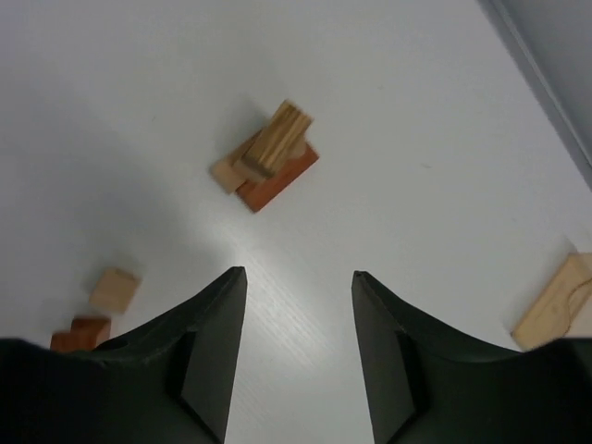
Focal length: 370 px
**Rotating the picture 90 degrees counterclockwise, which would sit farther left, the tan cube at 116,289 or the reddish-brown block at 257,194?**
the reddish-brown block

**Discarding the one that sits lower in the picture, which of the tan cube at 116,289 or the reddish-brown block at 257,194 is kept?**
the reddish-brown block

**If this photo were printed and then turned round through a full circle, which side would the tan cube at 116,289 be on, right or left?**
left

**To correct an aim that landed on the reddish-brown block at 257,194 when the tan cube at 116,289 was the target, which way in the image should it move, right or left?**
left

